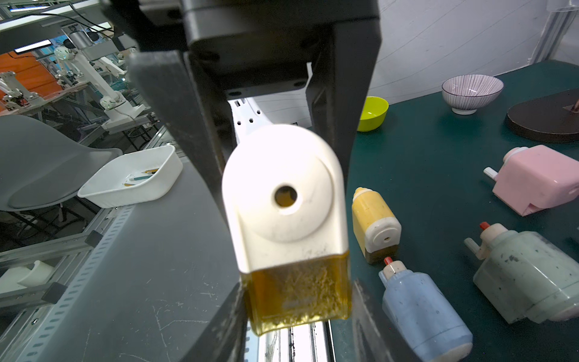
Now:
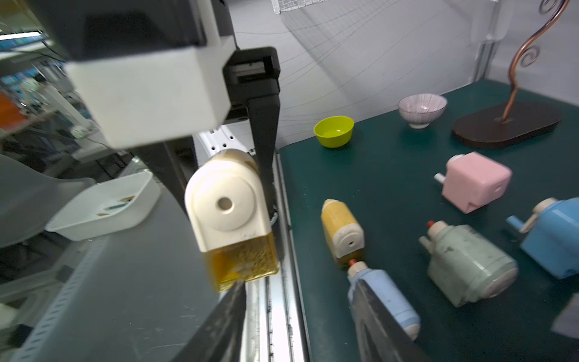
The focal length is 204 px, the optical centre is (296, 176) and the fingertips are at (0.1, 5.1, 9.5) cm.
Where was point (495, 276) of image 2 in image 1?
[577, 299]
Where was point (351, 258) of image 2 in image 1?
[384, 255]
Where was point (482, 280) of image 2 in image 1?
[558, 302]
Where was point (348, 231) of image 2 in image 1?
[385, 225]
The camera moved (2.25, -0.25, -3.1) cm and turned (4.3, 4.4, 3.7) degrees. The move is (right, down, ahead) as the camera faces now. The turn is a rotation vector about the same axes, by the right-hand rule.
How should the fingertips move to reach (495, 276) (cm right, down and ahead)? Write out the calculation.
Same point in image 1: (577, 299)
Lens distortion: small
Corrected for the turn = (577, 299) rotated by (-4.3, -4.4, -3.7) degrees = (553, 290)
Disparity in x = 553 - 495 = 58 px
Pixels from centre = 553 - 296 = 257 px
Depth = (focal length × move right - pixels from centre × move ahead) / disparity = (204 × 2.25 - 257 × (-3.1)) / 58 = (459 - (-796.7)) / 58 = 1255.7 / 58 = 21.7 cm
Right of the camera ≈ 21.2 cm
Down from the camera ≈ 10.0 cm
From the fingertips = (right, down, depth) - fingertips = (21.2, 10.0, 21.7) - (0.1, 5.1, 9.5) = (21.1, 4.9, 12.2) cm
Between the fingers? no
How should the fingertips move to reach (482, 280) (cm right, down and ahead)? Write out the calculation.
Same point in image 1: (558, 302)
Lens distortion: small
Corrected for the turn = (558, 302) rotated by (-4.3, -4.4, -3.7) degrees = (538, 295)
Disparity in x = 538 - 482 = 56 px
Pixels from centre = 538 - 296 = 242 px
Depth = (focal length × move right - pixels from centre × move ahead) / disparity = (204 × 2.25 - 242 × (-3.1)) / 56 = (459 - (-750.2)) / 56 = 1209.2 / 56 = 21.6 cm
Right of the camera ≈ 19.6 cm
Down from the camera ≈ 10.4 cm
From the fingertips = (right, down, depth) - fingertips = (19.6, 10.4, 21.6) - (0.1, 5.1, 9.5) = (19.5, 5.3, 12.1) cm
Between the fingers? no
